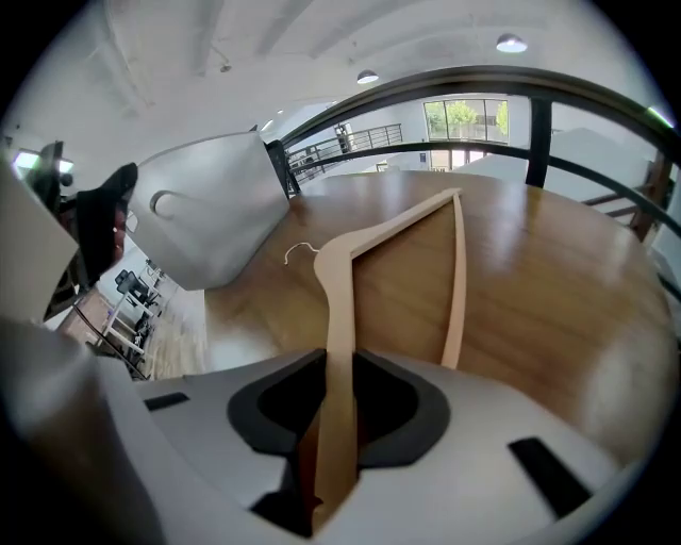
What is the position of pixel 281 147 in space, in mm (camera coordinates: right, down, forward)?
(-316, -642, 702)

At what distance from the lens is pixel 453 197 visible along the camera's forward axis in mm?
197

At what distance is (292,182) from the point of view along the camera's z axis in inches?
45.42

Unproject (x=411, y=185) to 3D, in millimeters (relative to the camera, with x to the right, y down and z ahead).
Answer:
(158, -185, 319)

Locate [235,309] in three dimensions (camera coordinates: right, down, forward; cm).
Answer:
(-15.2, 5.9, 20.2)

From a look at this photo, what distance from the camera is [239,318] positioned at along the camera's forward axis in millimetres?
185

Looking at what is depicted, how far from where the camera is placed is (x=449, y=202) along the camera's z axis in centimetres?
19.6

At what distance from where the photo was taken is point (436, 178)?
12.40 inches

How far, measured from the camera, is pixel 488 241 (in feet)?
0.47

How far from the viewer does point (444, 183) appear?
0.925ft

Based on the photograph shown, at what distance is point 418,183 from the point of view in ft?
1.04

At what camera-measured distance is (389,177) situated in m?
0.41
